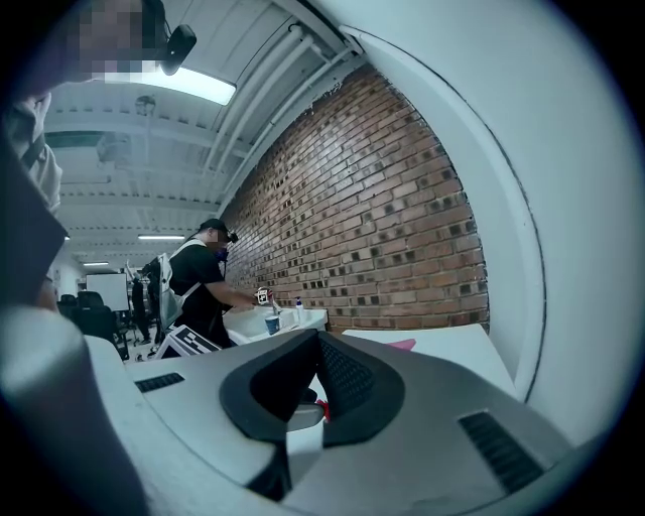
Is point (331, 125) or is point (241, 190) the farther one from the camera?
=> point (241, 190)
Which is the more faraway one, point (301, 184) or point (435, 352)?
=> point (301, 184)
What's the distance to point (427, 343) from the camera position? Answer in cm.
=> 42.1
Given point (218, 192) and point (356, 175), return the one closer to the camera.
=> point (356, 175)
How far is point (435, 352) away from point (356, 175)? Answer in cm.
=> 86.1
